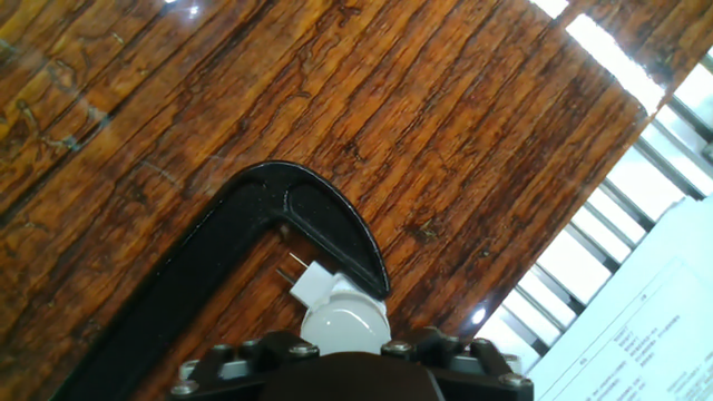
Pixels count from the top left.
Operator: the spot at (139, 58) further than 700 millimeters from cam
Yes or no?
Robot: no
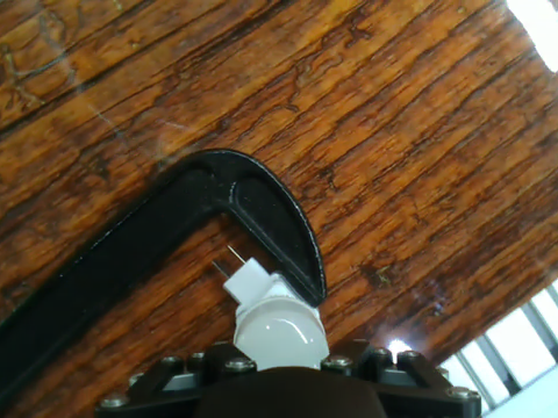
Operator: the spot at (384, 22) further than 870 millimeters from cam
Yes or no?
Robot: no
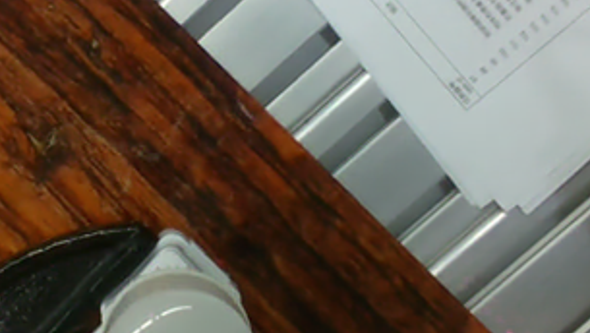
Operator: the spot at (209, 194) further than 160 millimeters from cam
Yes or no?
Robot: yes
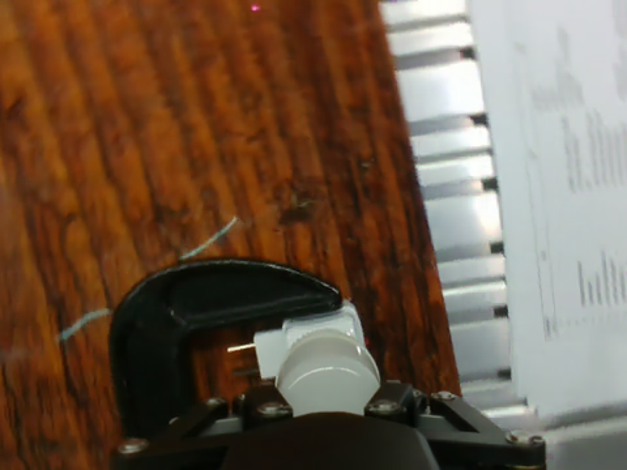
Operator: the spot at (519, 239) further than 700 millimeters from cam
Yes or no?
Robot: no
